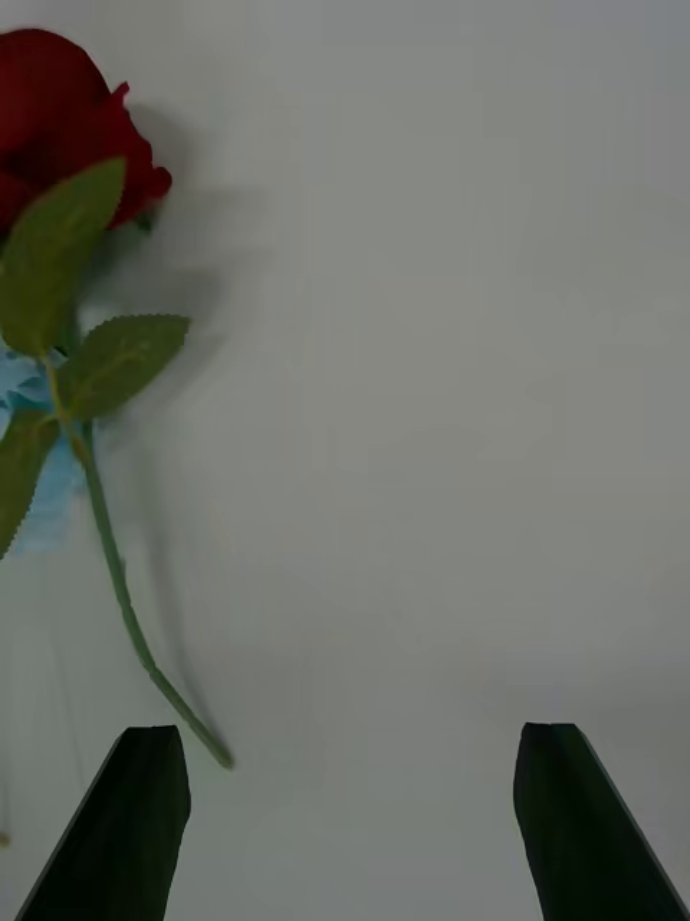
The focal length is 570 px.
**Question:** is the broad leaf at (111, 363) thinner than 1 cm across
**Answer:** no

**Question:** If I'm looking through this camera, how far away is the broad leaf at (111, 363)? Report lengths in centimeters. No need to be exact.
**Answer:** 21 cm

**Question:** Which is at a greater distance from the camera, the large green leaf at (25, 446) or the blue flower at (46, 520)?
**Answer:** the blue flower

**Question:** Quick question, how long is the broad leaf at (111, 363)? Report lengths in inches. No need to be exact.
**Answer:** 2 in

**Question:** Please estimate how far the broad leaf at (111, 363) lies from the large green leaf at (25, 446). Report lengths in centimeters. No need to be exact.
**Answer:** 4 cm

